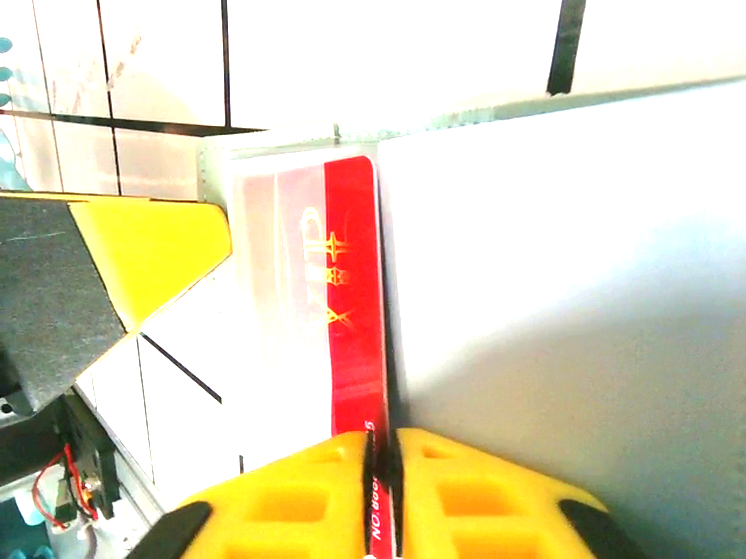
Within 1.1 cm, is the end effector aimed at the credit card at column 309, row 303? no
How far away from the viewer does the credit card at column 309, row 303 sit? It's roughly 10.9 cm from the lens.
